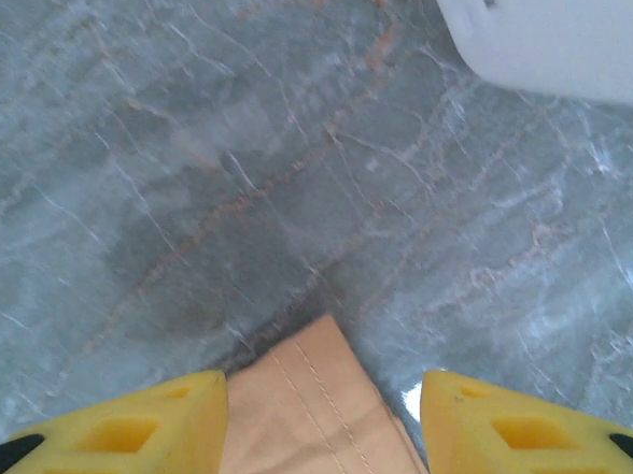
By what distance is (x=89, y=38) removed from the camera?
0.321 ft

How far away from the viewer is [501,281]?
12.3cm

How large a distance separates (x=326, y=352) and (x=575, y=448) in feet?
0.21

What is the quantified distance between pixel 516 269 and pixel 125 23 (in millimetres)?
123

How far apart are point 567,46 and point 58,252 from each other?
118 millimetres

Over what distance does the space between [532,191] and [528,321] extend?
3.9 centimetres

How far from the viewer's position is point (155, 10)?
9.9 centimetres

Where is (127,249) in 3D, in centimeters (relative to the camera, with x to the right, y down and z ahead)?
(-4.7, 0.3, 10.5)

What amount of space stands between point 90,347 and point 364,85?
0.10 meters

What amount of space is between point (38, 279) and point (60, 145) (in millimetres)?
33

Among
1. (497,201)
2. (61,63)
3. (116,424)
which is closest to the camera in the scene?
(116,424)

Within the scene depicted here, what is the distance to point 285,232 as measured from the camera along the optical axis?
0.11m

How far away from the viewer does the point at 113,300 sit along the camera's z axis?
0.10 m

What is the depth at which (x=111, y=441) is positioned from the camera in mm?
73

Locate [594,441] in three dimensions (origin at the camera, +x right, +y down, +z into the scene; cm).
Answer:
(4.1, 3.0, 6.2)

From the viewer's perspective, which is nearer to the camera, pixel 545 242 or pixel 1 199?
pixel 1 199

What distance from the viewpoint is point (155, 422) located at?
70 millimetres

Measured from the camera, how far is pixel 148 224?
0.344ft

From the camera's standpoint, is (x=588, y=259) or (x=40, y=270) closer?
(x=40, y=270)

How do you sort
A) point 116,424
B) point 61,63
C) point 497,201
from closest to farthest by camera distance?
point 116,424 < point 61,63 < point 497,201

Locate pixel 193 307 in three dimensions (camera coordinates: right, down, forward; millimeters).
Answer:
(-32, 18, 109)

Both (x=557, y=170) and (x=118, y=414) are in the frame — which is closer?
(x=118, y=414)

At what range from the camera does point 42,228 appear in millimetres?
101
